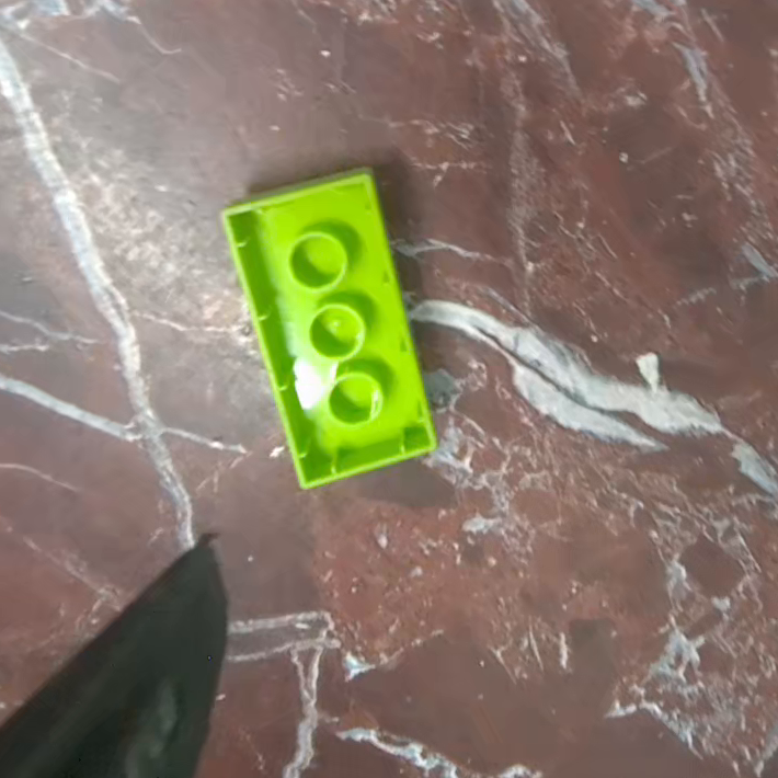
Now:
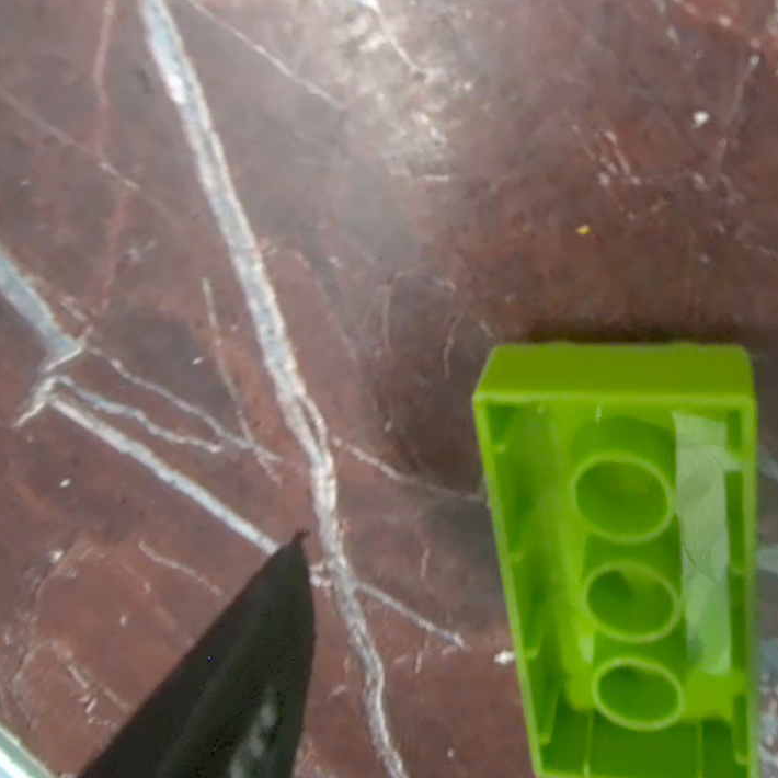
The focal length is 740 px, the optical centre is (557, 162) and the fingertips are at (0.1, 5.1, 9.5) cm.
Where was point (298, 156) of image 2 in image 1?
[96, 116]
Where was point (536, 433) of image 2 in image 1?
[262, 234]
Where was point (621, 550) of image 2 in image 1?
[324, 298]
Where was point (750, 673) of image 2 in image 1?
[424, 384]
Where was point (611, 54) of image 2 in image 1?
[272, 27]
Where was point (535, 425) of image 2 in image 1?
[260, 229]
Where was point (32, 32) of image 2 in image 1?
out of view
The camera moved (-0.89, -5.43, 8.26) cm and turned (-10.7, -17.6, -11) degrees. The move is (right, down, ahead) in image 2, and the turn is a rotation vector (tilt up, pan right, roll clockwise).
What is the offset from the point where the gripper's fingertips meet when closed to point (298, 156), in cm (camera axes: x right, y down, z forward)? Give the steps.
In image 1: (96, 116)
Lens distortion: small
Corrected for the turn = (96, 116) rotated by (10.7, 17.6, 11) degrees = (384, -71)
Shift in y = -71 - 156 = -227 px
Pixels from centre = -71 - 162 = -233 px
Depth = (focal length × move down - pixels from centre × move ahead) / shift = (740 × (-5.43) - (-233) × 8.26) / (-227) = (-4018.2 - (-1924.58)) / (-227) = -2093.62 / (-227) = 9.2 cm
Right of the camera = (x - centre x) × depth / focal length = (298 - 557) × 9.2 / 740 = -3.2 cm
Down from the camera = (y - centre y) × depth / focal length = (156 - 162) × 9.2 / 740 = -0.1 cm
From the fingertips = (right, down, depth) - fingertips = (-3.2, -0.1, 9.2) - (0.1, 5.1, 9.5) = (-3.3, -5.2, -0.3) cm
Is that point where the fingertips would close? no
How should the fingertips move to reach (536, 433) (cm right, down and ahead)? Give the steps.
In image 1: (262, 234)
Lens distortion: small
Corrected for the turn = (262, 234) rotated by (10.7, 17.6, 11) degrees = (507, 62)
Shift in y = 62 - 433 = -371 px
Pixels from centre = 62 - 162 = -100 px
Depth = (focal length × move down - pixels from centre × move ahead) / shift = (740 × (-5.43) - (-100) × 8.26) / (-371) = (-4018.2 - (-826)) / (-371) = -3192.2 / (-371) = 8.6 cm
Right of the camera ≈ -0.3 cm
Down from the camera ≈ 2.9 cm
From the fingertips = (right, down, depth) - fingertips = (-0.3, 2.9, 8.6) - (0.1, 5.1, 9.5) = (-0.4, -2.2, -0.9) cm
Is that point where the fingertips would close? no
